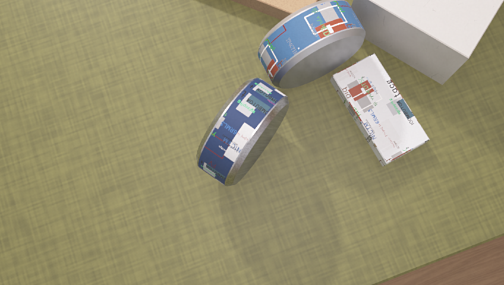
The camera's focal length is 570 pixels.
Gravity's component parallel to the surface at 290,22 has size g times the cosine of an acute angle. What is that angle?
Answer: 66°.
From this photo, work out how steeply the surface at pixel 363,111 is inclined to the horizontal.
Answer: 0°.
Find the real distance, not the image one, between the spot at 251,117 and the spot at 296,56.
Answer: 6.1cm.
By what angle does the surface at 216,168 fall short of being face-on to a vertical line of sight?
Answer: 65°.
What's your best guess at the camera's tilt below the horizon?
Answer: 77°.
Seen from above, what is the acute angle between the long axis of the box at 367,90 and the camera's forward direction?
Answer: 29°.
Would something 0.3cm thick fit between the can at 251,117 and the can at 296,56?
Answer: Yes.
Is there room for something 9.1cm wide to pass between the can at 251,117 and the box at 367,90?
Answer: No.
